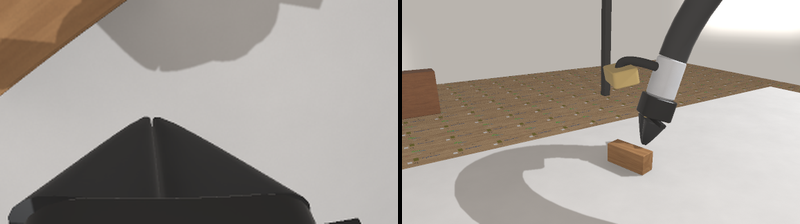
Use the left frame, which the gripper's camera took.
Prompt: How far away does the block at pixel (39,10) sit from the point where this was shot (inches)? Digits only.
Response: 3.2

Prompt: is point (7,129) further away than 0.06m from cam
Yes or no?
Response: Yes.

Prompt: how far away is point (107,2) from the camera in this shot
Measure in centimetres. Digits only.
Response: 8.2

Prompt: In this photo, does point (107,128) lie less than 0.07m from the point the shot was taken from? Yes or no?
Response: No.

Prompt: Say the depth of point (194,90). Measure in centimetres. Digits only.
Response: 12.5

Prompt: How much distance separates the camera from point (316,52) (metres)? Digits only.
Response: 0.127

